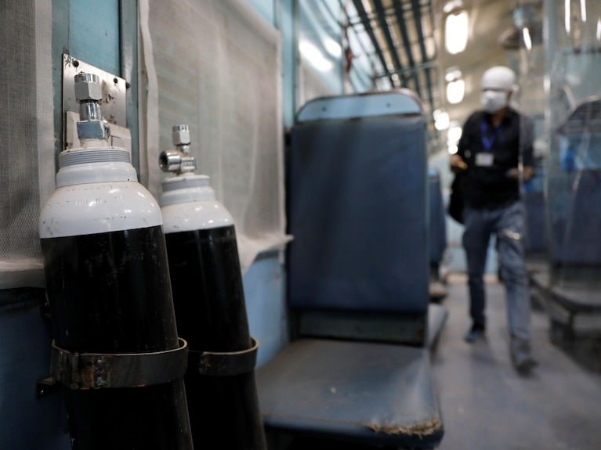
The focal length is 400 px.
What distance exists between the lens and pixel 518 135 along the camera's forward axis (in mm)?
1963

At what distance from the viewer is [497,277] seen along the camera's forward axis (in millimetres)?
4799

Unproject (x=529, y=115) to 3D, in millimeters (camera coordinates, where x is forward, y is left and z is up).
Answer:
(2350, -1367, 655)

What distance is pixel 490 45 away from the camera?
5669mm

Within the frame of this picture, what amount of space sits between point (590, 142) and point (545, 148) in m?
0.24

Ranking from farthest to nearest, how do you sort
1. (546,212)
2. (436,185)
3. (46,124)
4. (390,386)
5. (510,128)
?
(436,185), (546,212), (510,128), (390,386), (46,124)

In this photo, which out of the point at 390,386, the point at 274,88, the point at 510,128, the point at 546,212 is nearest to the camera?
the point at 390,386

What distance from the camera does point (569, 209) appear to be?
2.30m

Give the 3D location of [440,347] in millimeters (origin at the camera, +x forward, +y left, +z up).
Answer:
(2109, -747, -655)

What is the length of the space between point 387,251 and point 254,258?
0.47 m

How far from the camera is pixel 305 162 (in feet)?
4.56

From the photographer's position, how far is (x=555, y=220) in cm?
236

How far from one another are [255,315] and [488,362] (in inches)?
50.3

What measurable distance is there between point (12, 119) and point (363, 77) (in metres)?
2.76

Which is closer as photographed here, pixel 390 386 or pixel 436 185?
pixel 390 386

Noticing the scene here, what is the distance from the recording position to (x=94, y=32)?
66 cm

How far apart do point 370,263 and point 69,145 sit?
0.96m

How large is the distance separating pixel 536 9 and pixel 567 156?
1.02m

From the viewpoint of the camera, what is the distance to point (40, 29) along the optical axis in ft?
1.81

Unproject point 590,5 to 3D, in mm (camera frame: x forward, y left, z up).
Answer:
(1329, -984, 747)

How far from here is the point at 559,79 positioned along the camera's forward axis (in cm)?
198

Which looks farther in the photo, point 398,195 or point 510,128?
point 510,128

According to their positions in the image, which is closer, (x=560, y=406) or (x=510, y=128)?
(x=560, y=406)
